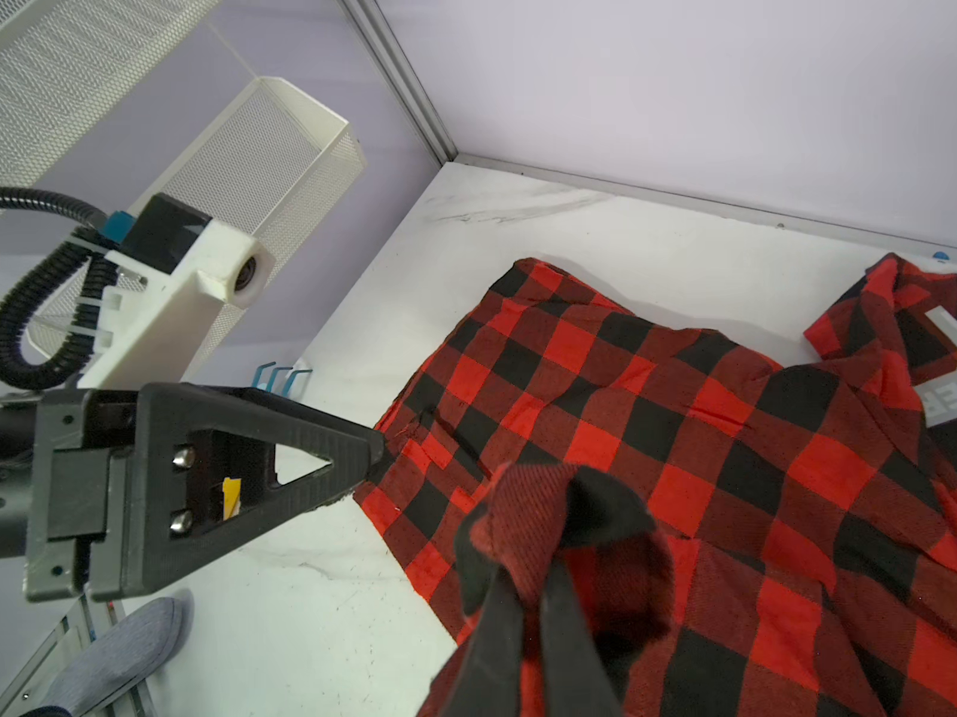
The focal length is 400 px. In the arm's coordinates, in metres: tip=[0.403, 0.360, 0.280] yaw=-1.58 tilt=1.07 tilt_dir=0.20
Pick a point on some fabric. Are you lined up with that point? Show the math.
Fabric: at (890, 556)
Spot straight below the gripper: (651, 606)
Gap right in the picture ≈ 0.153 m
Gap up in the picture ≈ 0.021 m
Picture right, in the arm's axes = (cos(yaw), sin(yaw)) = (cos(-1.58), sin(-1.58)) = (-0.009, -1.000)
Picture up, in the arm's axes = (-sin(yaw), cos(yaw)) = (1.000, -0.009)
Move = gap right × picture right + gap up × picture up = 0.153 × (-0.009, -1.000) + 0.021 × (1.000, -0.009) = (0.020, -0.153) m
Target = tip + move = (0.403, 0.360) + (0.020, -0.153) = (0.423, 0.207) m
Length of the move = √(0.020² + (-0.153)²) = 0.154 m
Lined up (within 0.02 m)? 0.154 ≥ 0.02, so no
